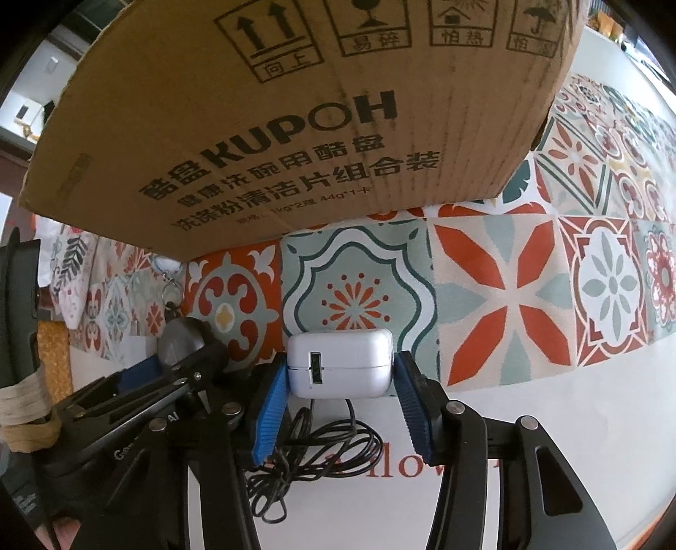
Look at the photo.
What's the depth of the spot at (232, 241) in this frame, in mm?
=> 154
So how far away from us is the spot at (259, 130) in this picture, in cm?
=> 6.5
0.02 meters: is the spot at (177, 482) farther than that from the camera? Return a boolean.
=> True
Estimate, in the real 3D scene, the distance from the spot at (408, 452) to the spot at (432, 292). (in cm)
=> 9.5
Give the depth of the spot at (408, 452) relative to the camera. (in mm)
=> 128
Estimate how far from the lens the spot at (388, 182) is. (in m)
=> 0.107
